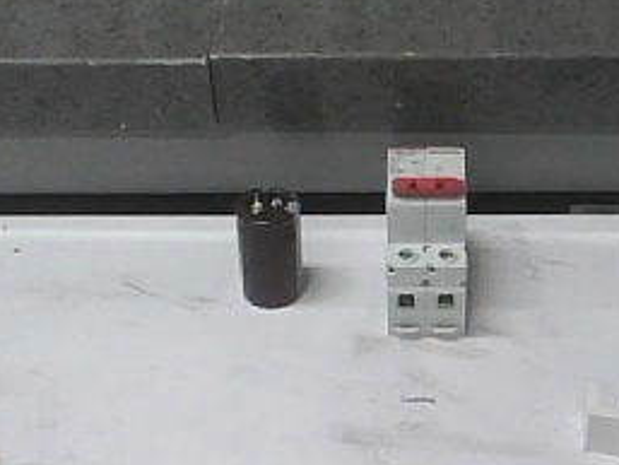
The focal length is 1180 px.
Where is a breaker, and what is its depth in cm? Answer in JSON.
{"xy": [427, 177], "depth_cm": 52.1}
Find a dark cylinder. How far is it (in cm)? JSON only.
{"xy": [266, 208], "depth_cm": 54.2}
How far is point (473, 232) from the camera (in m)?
0.602
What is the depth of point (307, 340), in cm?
54.3
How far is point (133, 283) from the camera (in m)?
0.584
